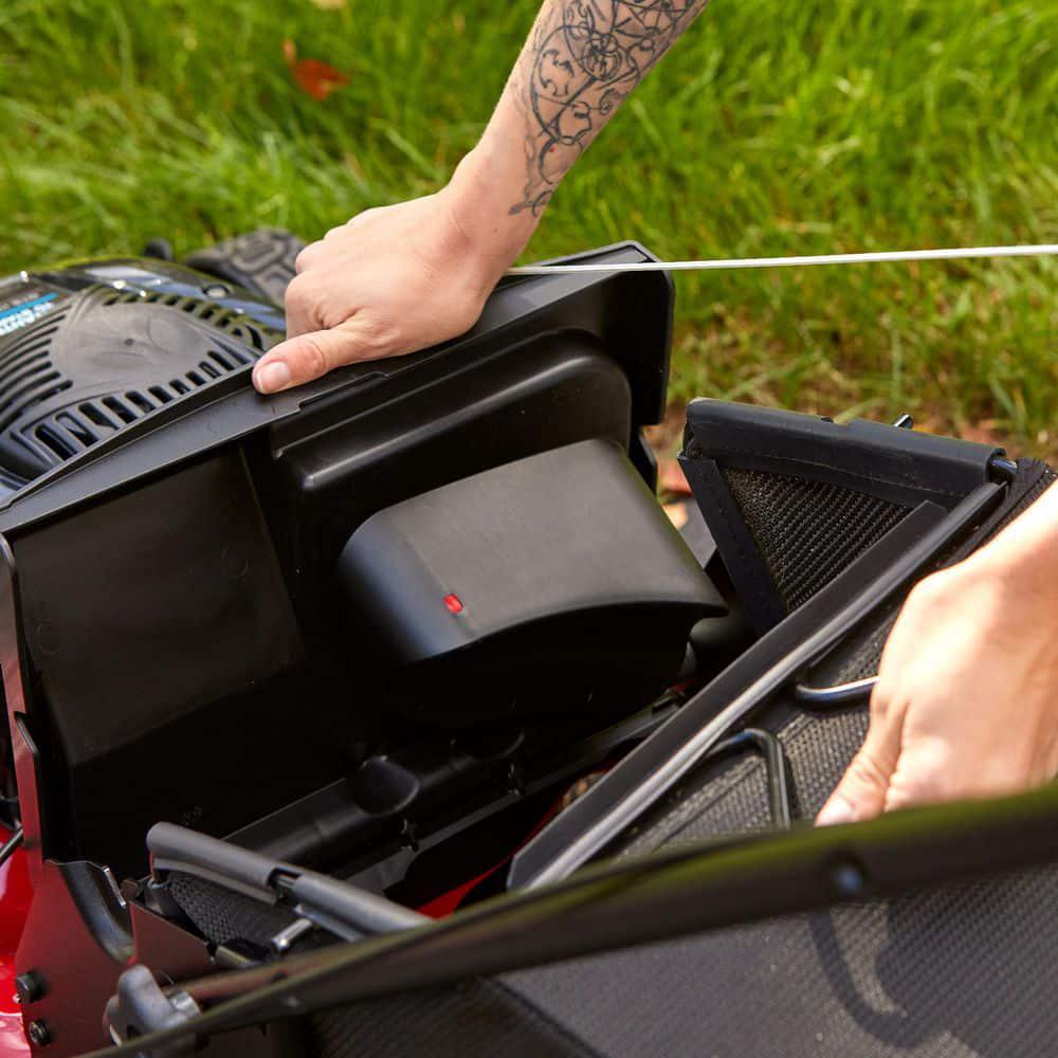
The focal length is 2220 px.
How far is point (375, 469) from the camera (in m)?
1.00
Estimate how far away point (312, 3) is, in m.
2.00
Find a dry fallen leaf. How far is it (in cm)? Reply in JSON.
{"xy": [312, 73], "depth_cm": 199.6}
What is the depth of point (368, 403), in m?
1.02
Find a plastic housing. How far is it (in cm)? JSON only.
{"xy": [529, 589], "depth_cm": 98.5}
